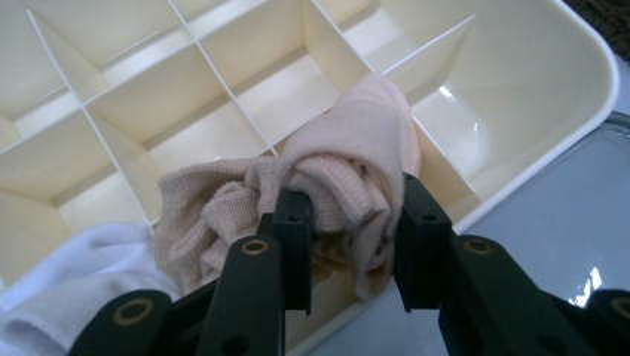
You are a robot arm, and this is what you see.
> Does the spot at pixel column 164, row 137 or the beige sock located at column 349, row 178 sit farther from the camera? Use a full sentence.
Comparing how far the spot at pixel column 164, row 137 and the beige sock located at column 349, row 178 are from the camera, the farther is the spot at pixel column 164, row 137.
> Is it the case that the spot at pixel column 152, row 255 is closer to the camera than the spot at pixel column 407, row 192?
no
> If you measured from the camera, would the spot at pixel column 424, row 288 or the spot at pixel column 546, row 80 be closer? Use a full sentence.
Between the spot at pixel column 424, row 288 and the spot at pixel column 546, row 80, the lens is nearest to the spot at pixel column 424, row 288.
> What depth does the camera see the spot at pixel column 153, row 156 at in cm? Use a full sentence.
The picture puts the spot at pixel column 153, row 156 at a depth of 18.2 centimetres.
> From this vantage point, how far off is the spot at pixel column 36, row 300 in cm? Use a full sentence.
The estimated depth of the spot at pixel column 36, row 300 from the camera is 8.9 centimetres.
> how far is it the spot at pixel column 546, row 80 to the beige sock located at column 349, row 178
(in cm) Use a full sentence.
Measured point to point, the spot at pixel column 546, row 80 and the beige sock located at column 349, row 178 are 11.2 centimetres apart.
